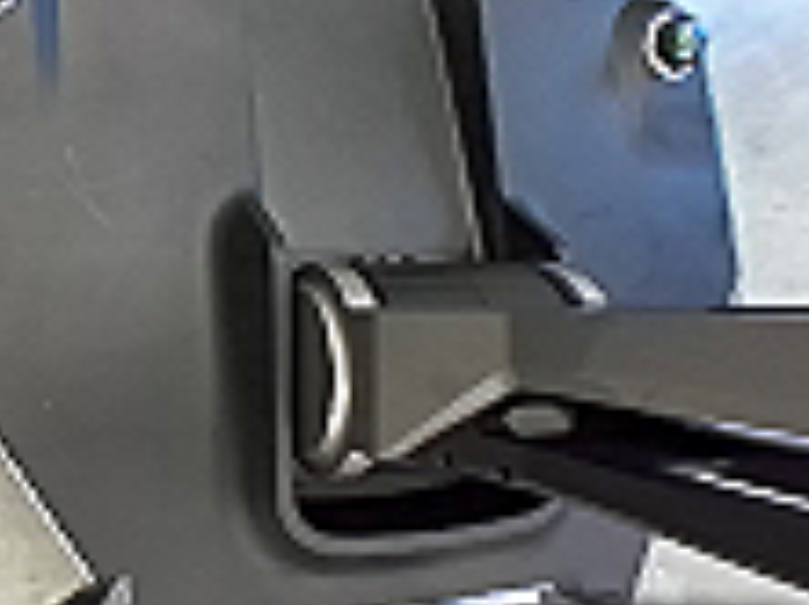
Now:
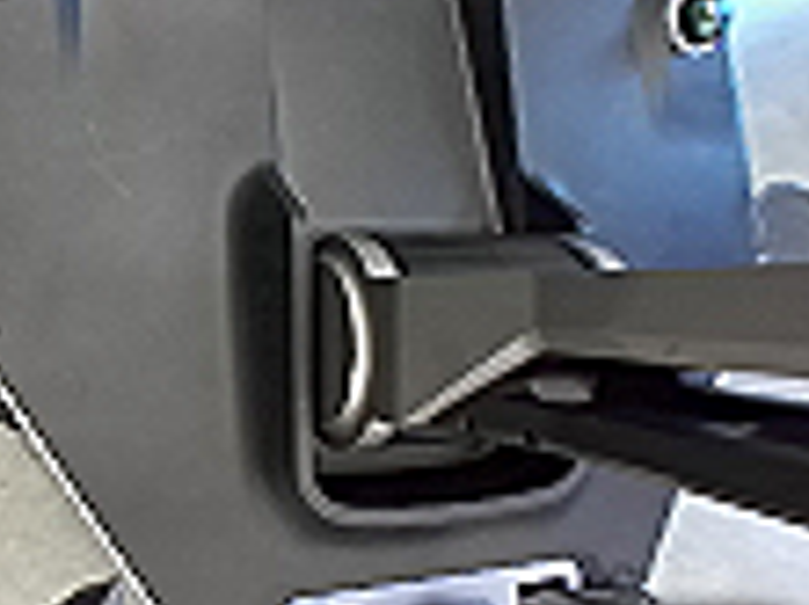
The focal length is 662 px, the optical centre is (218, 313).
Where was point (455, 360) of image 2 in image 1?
[431, 396]
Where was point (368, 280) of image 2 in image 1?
[346, 310]
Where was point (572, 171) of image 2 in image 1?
[551, 196]
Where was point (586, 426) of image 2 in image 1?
[562, 465]
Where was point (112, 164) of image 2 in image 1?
[92, 191]
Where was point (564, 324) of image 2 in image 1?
[538, 364]
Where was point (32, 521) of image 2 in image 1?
[10, 547]
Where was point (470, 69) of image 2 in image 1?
[450, 93]
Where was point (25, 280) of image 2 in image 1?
[4, 309]
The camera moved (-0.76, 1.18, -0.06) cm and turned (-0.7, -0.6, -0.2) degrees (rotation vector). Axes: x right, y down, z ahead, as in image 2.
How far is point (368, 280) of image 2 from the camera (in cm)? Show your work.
Same point in image 1: (346, 310)
Lens distortion: small
Without the rotation = (346, 310) rotated by (0.7, 0.6, 0.2) degrees = (353, 302)
Parallax in y = 302 - 280 = 22 px
Pixels from centre = 302 - 313 = -11 px
Depth = (focal length · move down - pixels from centre · move ahead) / parallax = (662 · 1.18 - (-11) · (-0.06)) / 22 = (781.16 - 0.66) / 22 = 780.5 / 22 = 35.5 cm
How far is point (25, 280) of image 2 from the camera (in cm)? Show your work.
Same point in image 1: (4, 309)
Lens distortion: small
Without the rotation = (4, 309) rotated by (0.7, 0.6, 0.2) degrees = (12, 300)
Parallax in y = 300 - 280 = 20 px
Pixels from centre = 300 - 313 = -13 px
Depth = (focal length · move down - pixels from centre · move ahead) / parallax = (662 · 1.18 - (-13) · (-0.06)) / 20 = (781.16 - 0.78) / 20 = 780.38 / 20 = 39.0 cm
